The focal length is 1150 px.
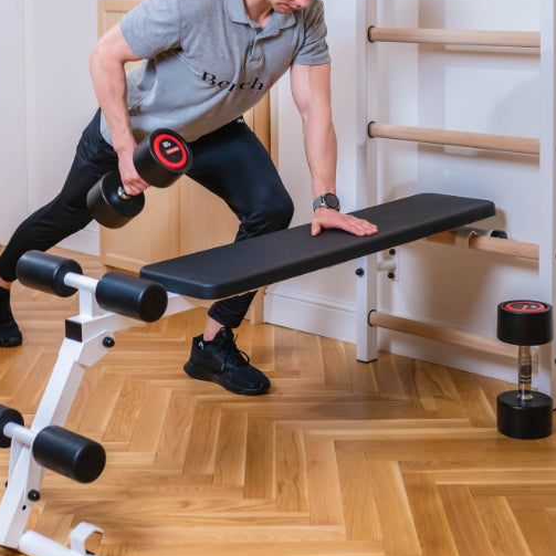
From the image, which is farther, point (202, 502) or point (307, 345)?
point (307, 345)

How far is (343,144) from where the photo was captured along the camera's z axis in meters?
3.21

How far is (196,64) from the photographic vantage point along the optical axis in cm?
261

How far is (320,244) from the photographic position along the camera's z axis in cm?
241

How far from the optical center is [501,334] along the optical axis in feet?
8.58

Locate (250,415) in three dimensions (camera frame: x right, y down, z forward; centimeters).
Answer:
(-7, 33, 278)

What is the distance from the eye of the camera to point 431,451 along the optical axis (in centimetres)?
255

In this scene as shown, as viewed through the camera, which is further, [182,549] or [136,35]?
[136,35]

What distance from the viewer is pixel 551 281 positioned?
8.81ft

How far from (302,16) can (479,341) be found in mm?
901

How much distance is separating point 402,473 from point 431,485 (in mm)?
80

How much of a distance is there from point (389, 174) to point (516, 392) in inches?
30.1

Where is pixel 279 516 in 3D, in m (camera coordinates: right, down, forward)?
(0.00, 0.46, 2.25)

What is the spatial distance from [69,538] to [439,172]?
1.42 m

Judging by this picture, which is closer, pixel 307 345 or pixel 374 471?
pixel 374 471

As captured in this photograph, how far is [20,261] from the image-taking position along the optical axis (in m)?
2.20

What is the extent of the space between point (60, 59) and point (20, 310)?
1.14m

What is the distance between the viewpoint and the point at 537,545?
2.11 metres

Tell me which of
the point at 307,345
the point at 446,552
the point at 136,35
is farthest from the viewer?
the point at 307,345

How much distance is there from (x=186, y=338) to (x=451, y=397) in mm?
850

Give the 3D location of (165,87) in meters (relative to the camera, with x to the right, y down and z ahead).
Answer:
(-0.26, -0.44, 2.67)

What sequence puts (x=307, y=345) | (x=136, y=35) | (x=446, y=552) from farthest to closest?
(x=307, y=345) → (x=136, y=35) → (x=446, y=552)

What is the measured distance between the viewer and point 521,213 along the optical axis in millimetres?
2880
